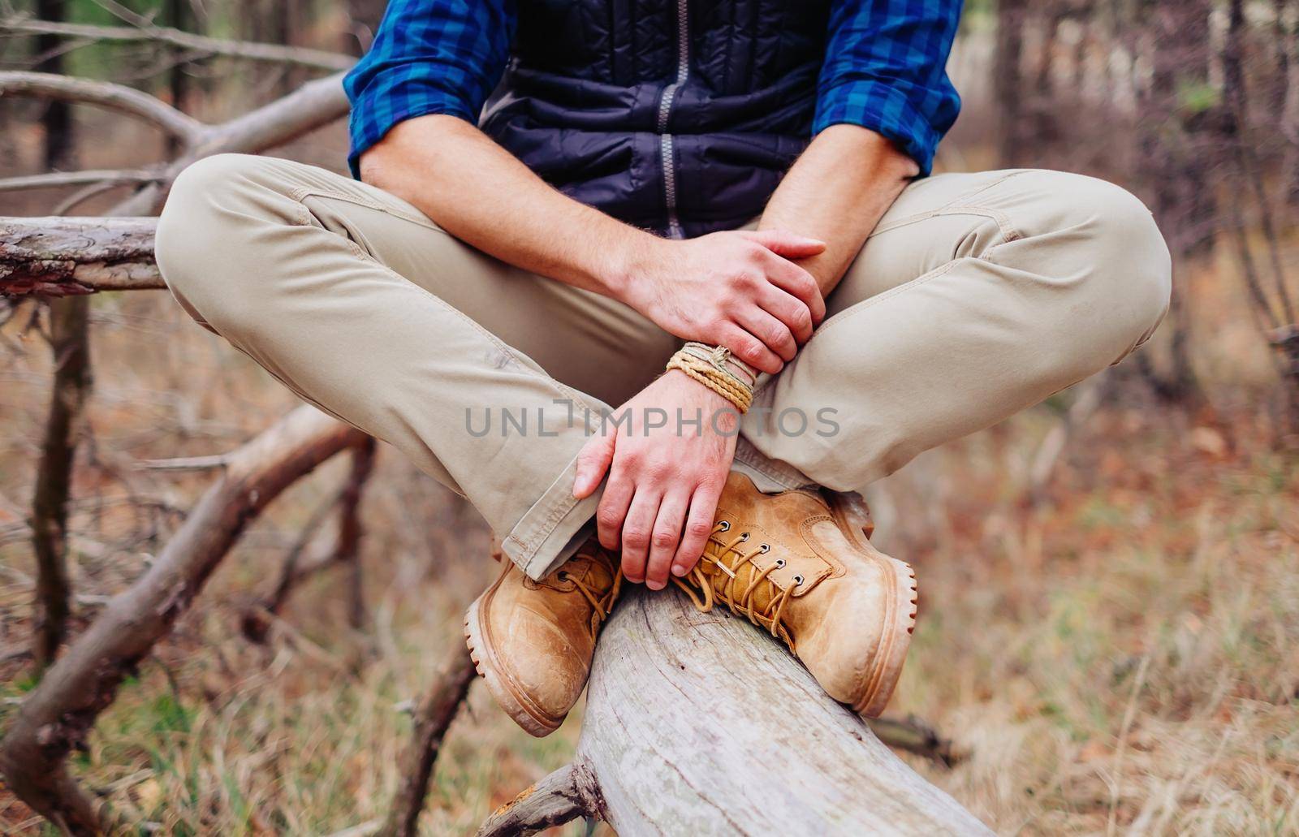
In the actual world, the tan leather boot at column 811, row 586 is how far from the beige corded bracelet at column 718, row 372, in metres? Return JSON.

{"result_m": 0.185}

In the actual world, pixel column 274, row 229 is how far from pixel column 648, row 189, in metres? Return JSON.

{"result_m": 0.349}

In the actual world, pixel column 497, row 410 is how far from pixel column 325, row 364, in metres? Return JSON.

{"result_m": 0.140}

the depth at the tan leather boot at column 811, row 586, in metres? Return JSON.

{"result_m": 0.844}

